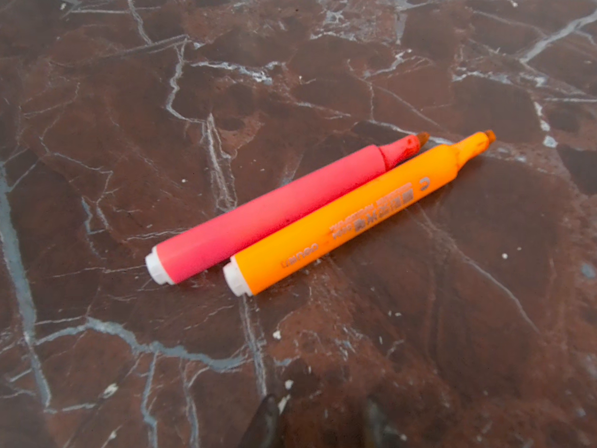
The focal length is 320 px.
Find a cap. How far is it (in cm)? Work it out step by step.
Location: (237, 281)
Endpoints: (227, 263), (242, 294)
Span in the image = √((242 − 227)² + (294 − 263)²) = 34 px
Physical span ≈ 1.2 cm
Depth = focal length × physical span ÷ span in the image = 320 × 1.2 ÷ 34 = 11.3 cm
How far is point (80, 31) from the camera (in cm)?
23.1
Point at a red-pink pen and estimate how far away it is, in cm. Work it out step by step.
Location: (211, 242)
Endpoints: (149, 272), (428, 138)
Span in the image = √((428 − 149)² + (272 − 138)²) = 310 px
Physical span ≈ 12.4 cm
Depth = focal length × physical span ÷ span in the image = 320 × 12.4 ÷ 310 = 12.8 cm
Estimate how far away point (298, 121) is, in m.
0.166
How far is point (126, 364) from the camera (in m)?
0.113
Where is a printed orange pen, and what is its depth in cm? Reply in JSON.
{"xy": [294, 245], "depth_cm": 11.6}
